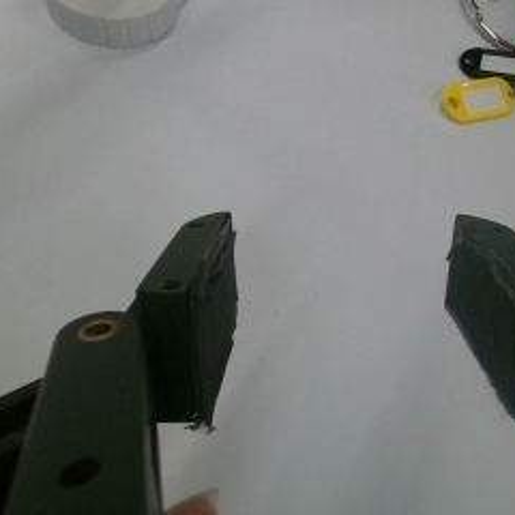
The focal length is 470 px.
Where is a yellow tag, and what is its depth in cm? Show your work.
Position in the image: (479, 99)
Opposite edges: (476, 79), (480, 118)
Size in pixels = √((480 − 476)² + (118 − 79)²) = 39 px
True size ≈ 2.1 cm
Depth = focal length × true size ÷ size in pixels = 470 × 2.1 ÷ 39 = 25.3 cm
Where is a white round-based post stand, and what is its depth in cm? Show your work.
Position in the image: (114, 24)
Opposite edges: (56, 23), (174, 23)
Size in pixels = 174 − 56 = 118 px
True size ≈ 5.2 cm
Depth = focal length × true size ÷ size in pixels = 470 × 5.2 ÷ 118 = 20.7 cm
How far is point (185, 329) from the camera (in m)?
0.077
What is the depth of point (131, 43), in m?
0.216
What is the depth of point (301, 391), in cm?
16.8
